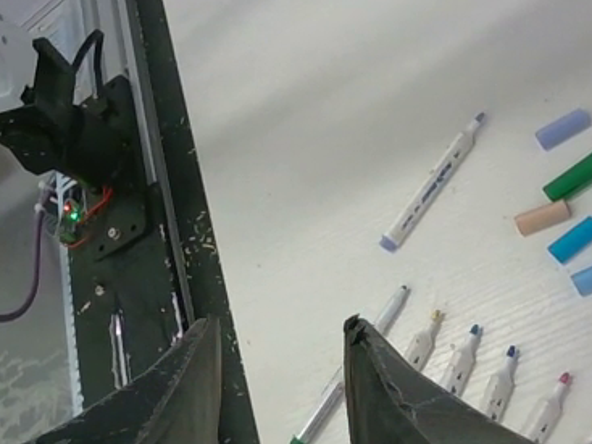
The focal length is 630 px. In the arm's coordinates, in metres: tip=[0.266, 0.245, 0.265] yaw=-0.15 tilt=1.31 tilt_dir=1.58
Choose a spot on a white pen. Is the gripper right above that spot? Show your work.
White pen: pixel (460, 147)
Spot straight below the gripper: (512, 430)
Offset right in the picture ≈ -0.010 m
Offset up in the picture ≈ 0.184 m
Picture right, in the arm's axes = (cos(yaw), sin(yaw)) = (cos(-0.15), sin(-0.15)) = (0.989, -0.149)
Picture up, in the arm's axes = (-sin(yaw), cos(yaw)) = (0.149, 0.989)
Move = offset right × picture right + offset up × picture up = -0.010 × (0.989, -0.149) + 0.184 × (0.149, 0.989) = (0.018, 0.183) m
Target = tip + move = (0.266, 0.245) + (0.018, 0.183) = (0.284, 0.428) m
Length of the move = √(0.018² + 0.183²) = 0.184 m
Lined up (within 0.02 m)? 0.184 ≥ 0.02, so no
